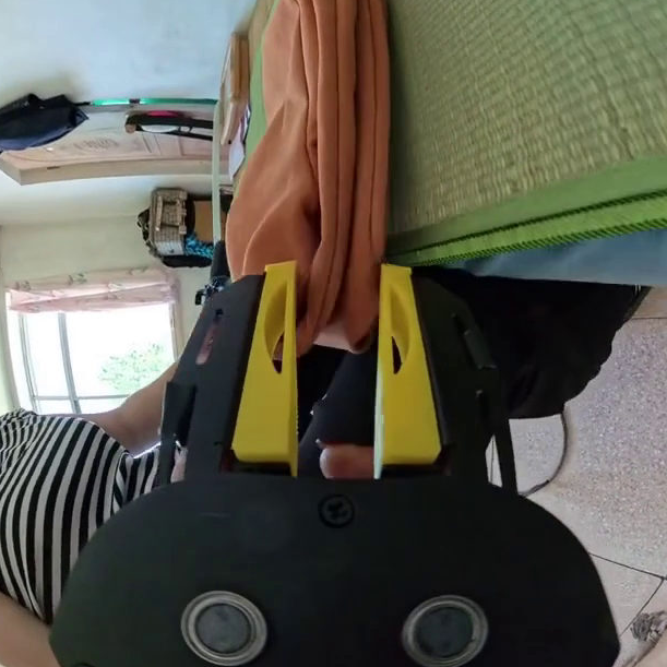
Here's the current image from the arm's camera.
Which is closer: point (194, 188), point (495, 35)? -> Point (495, 35) is closer to the camera.
Quick one: depth of point (69, 323) (inches)? -> The depth is 98.0 in.
Which one's further back, point (246, 377) or point (150, 306)? -> I think point (150, 306).
Estimate the depth separation of point (212, 380) relative to point (302, 485). Use inches. -> 0.9 in farther.
What's the distance between point (212, 380) and point (302, 485) (inches)? -> Around 1.5 in.
